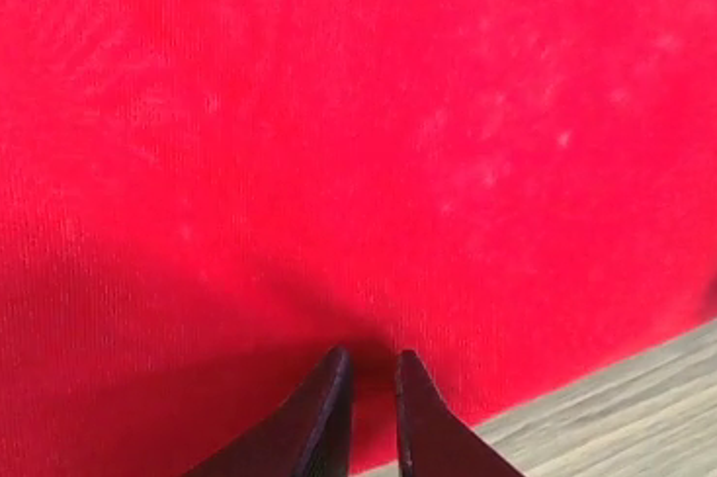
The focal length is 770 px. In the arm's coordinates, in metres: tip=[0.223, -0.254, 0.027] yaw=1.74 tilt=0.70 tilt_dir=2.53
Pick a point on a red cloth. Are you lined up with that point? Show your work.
Red cloth: pixel (172, 94)
Where the gripper would land if lowered vertically: (341, 342)
Error right in the image ≈ -0.028 m
Error up in the image ≈ 0.054 m
Image right, in the arm's axes = (cos(yaw), sin(yaw)) = (cos(1.74), sin(1.74)) = (-0.168, 0.986)
Image up, in the arm's axes = (-sin(yaw), cos(yaw)) = (-0.986, -0.168)
Move = error right · image right + error up · image up = -0.028 · (-0.168, 0.986) + 0.054 · (-0.986, -0.168) = (-0.049, -0.037) m
Target = tip + move = (0.223, -0.254) + (-0.049, -0.037) = (0.174, -0.291) m
Length of the move = √((-0.049)² + (-0.037)²) = 0.061 m
Lined up (within 0.02 m)? 0.061 ≥ 0.02, so no
